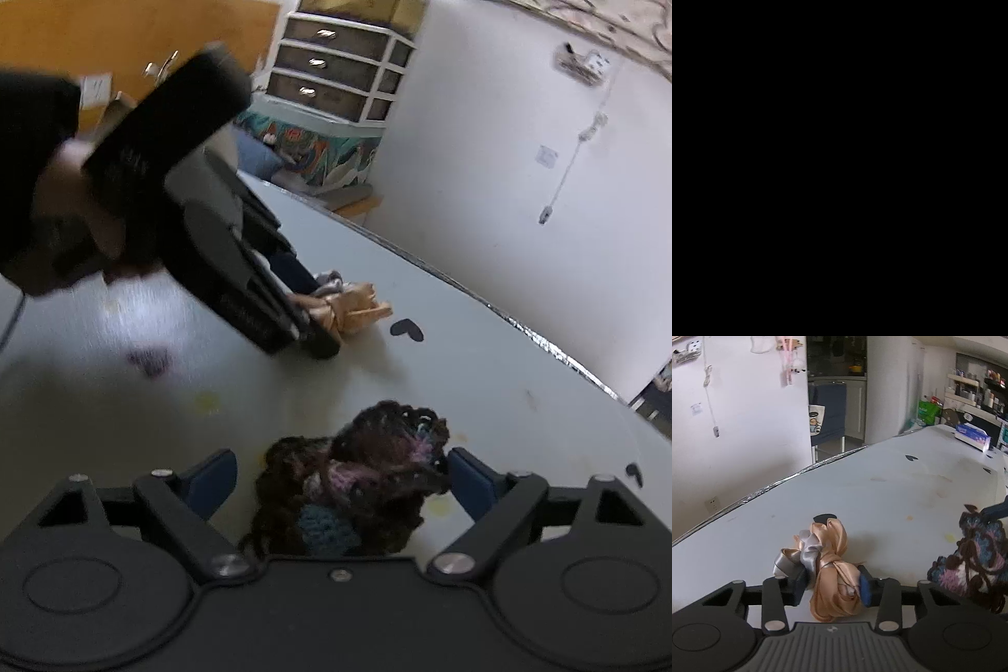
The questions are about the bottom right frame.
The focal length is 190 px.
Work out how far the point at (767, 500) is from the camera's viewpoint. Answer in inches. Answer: 9.9
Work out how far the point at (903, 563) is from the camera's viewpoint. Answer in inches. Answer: 6.9
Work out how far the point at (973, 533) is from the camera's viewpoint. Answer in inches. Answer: 4.9
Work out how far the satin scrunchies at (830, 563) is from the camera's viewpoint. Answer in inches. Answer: 5.5
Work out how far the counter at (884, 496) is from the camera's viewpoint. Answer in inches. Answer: 10.3
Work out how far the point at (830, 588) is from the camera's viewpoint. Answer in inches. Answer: 4.9
